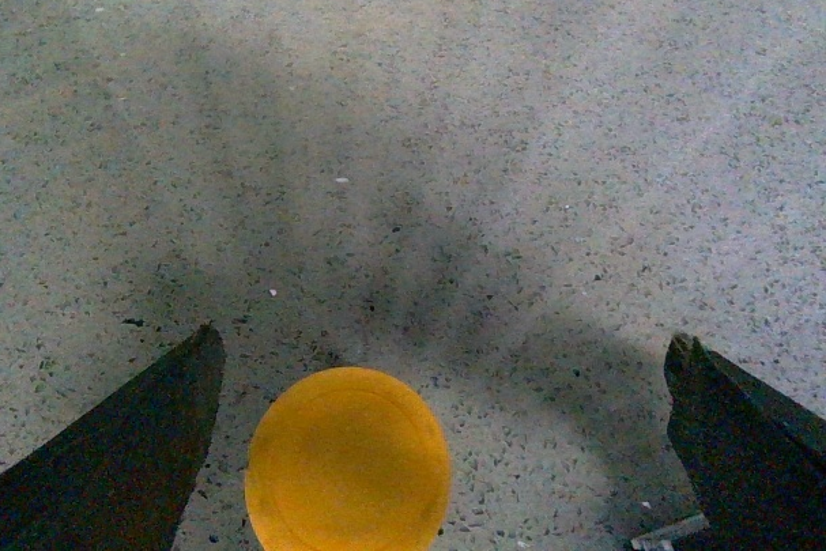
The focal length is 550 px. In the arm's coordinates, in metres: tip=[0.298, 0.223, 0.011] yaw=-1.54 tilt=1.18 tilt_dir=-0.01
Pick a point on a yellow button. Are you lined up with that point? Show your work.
Yellow button: at (347, 459)
Where the gripper would land, going straight down: (388, 458)
Gap right in the picture ≈ -0.016 m
Gap up in the picture ≈ -0.020 m
Picture right, in the arm's axes = (cos(yaw), sin(yaw)) = (cos(-1.54), sin(-1.54)) = (0.031, -1.000)
Picture up, in the arm's axes = (-sin(yaw), cos(yaw)) = (1.000, 0.031)
Move = gap right × picture right + gap up × picture up = -0.016 × (0.031, -1.000) + (-0.020) × (1.000, 0.031) = (-0.020, 0.015) m
Goal = tip + move = (0.298, 0.223) + (-0.020, 0.015) = (0.278, 0.238) m
Distance to move = √((-0.020)² + 0.015²) = 0.025 m
Lined up (within 0.02 m)? 0.025 ≥ 0.02, so no
